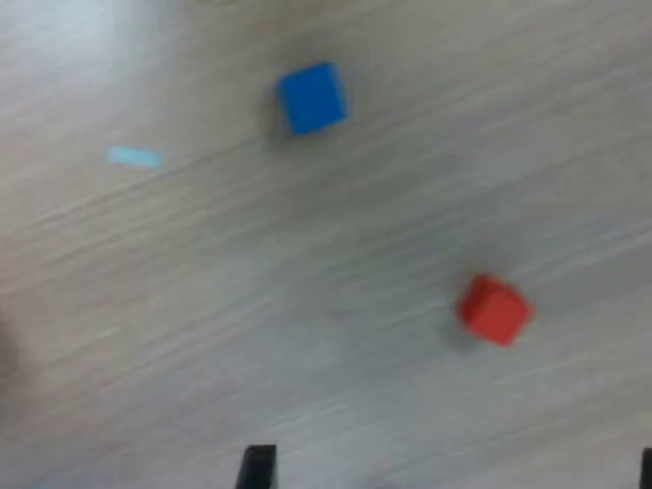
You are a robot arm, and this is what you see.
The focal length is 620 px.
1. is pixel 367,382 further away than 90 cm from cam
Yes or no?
No.
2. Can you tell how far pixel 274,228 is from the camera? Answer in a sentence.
The camera is 32.8 cm from pixel 274,228.
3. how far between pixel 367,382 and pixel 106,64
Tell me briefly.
Straight line: 21.9 cm.
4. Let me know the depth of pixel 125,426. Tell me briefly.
Roughly 36.5 cm.
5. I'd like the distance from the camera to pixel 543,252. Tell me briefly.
34.1 cm or so.
